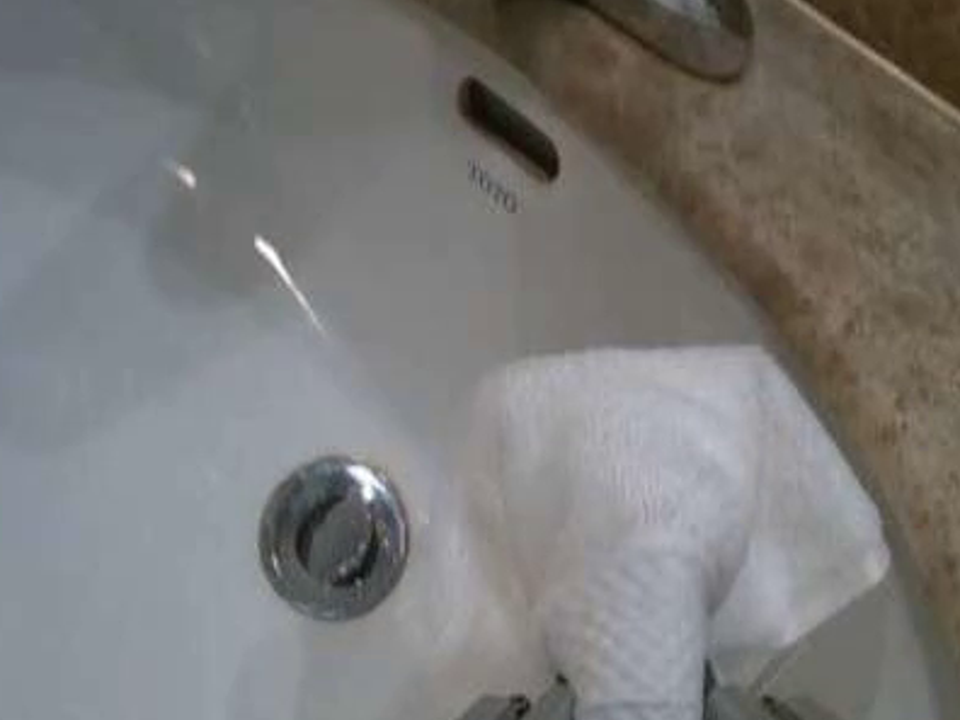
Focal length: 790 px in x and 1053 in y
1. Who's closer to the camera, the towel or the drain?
The towel.
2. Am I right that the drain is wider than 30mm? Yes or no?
Yes.
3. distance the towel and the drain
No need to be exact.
Approx. 202mm.
